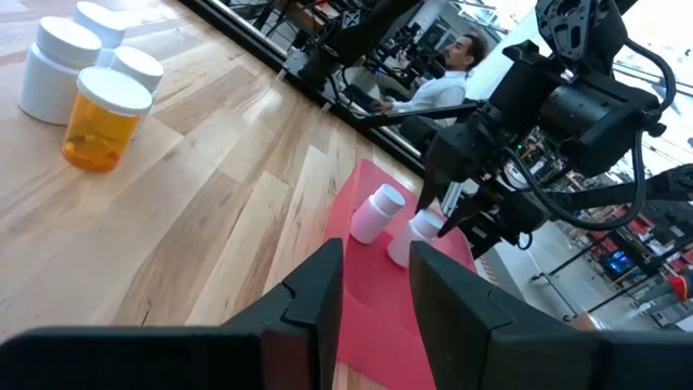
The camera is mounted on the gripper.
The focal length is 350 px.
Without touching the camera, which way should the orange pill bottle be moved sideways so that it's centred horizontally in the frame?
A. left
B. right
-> B. right
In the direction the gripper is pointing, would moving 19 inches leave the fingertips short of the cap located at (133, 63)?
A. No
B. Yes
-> A. No
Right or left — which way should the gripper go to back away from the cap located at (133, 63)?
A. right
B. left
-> A. right
